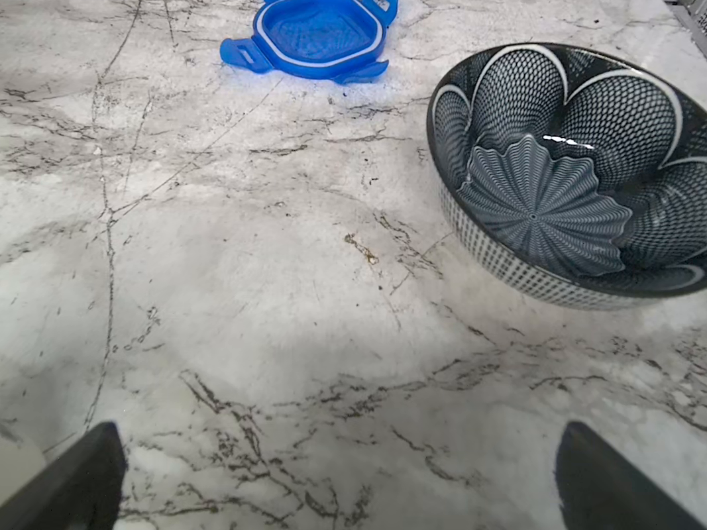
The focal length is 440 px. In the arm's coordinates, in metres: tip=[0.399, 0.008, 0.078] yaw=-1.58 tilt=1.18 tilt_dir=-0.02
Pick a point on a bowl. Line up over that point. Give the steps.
Bowl: pixel (598, 173)
Going straight down, the gripper lands at: (337, 508)
Gap right in the picture ≈ 0.115 m
Gap up in the picture ≈ 0.117 m
Picture right, in the arm's axes = (cos(yaw), sin(yaw)) = (cos(-1.58), sin(-1.58)) = (-0.009, -1.000)
Picture up, in the arm's axes = (-sin(yaw), cos(yaw)) = (1.000, -0.009)
Move = gap right * picture right + gap up * picture up = 0.115 * (-0.009, -1.000) + 0.117 * (1.000, -0.009) = (0.116, -0.116) m
New position = tip + move = (0.399, 0.008) + (0.116, -0.116) = (0.515, -0.108) m
Distance to move = sqrt(0.116^2 + (-0.116)^2) = 0.164 m
Already lined up (within 0.02 m)? 0.164 >= 0.02, so no
